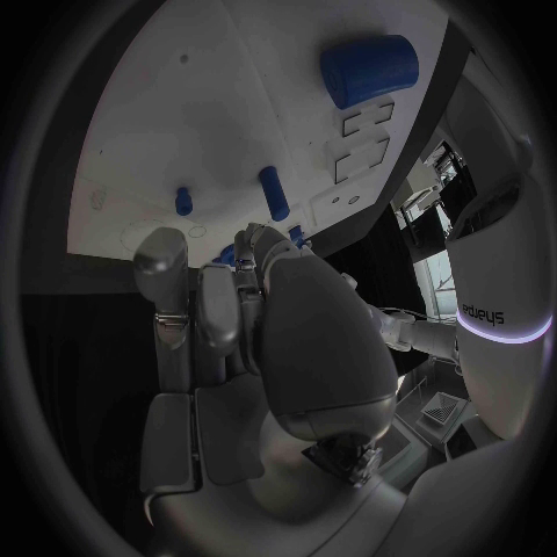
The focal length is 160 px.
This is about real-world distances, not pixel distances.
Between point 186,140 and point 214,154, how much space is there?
21 millimetres

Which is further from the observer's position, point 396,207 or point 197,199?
point 396,207

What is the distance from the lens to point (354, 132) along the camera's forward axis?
0.354 feet

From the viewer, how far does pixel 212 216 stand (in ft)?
0.480

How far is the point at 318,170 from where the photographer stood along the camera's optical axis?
0.163 m

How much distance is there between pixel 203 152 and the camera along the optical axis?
83 millimetres

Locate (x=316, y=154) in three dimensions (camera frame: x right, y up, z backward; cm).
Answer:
(4.3, 10.3, -14.1)

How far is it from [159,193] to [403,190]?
173.6 centimetres

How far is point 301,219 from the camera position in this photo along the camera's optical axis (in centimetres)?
25.7

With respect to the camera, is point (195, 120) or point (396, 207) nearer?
point (195, 120)

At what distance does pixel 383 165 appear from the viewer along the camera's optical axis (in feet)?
0.599

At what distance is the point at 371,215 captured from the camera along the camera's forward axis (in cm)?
41.2

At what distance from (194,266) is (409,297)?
1825mm

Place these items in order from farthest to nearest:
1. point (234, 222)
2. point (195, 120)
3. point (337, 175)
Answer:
point (234, 222)
point (337, 175)
point (195, 120)

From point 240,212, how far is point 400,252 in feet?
5.706

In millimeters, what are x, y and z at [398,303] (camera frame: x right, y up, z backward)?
(1281, -212, -1307)

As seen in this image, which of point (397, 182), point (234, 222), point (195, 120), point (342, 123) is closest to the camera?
point (195, 120)

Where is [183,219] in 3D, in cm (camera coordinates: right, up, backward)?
(-9.8, 5.0, -14.7)

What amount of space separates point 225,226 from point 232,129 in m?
0.105

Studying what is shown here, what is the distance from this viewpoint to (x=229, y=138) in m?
0.083

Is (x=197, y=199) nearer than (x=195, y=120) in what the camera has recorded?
No

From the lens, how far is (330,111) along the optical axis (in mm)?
97

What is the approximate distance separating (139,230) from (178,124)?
112 mm
